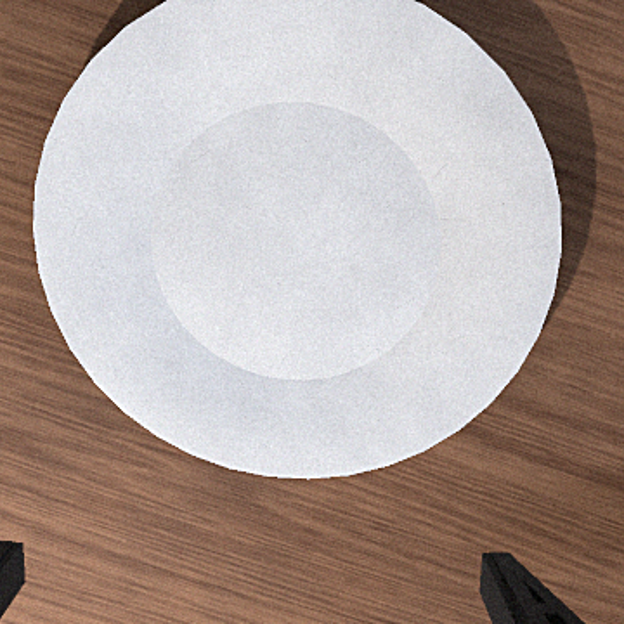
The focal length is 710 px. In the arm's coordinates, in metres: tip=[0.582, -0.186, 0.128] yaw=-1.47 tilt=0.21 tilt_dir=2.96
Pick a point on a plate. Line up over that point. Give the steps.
Plate: pixel (297, 229)
Where the gripper would land: (308, 269)
Error right in the image ≈ -0.005 m
Error up in the image ≈ 0.020 m
Image right, in the arm's axes = (cos(yaw), sin(yaw)) = (cos(-1.47), sin(-1.47)) = (0.101, -0.995)
Image up, in the arm's axes = (-sin(yaw), cos(yaw)) = (0.995, 0.101)
Move = error right × image right + error up × image up = -0.005 × (0.101, -0.995) + 0.020 × (0.995, 0.101) = (0.019, 0.007) m
Target = tip + move = (0.582, -0.186) + (0.019, 0.007) = (0.601, -0.179) m
Distance to move = √(0.019² + 0.007²) = 0.02025 m
Lined up before moving (within 0.02 m)? 0.02025 ≥ 0.02, so no
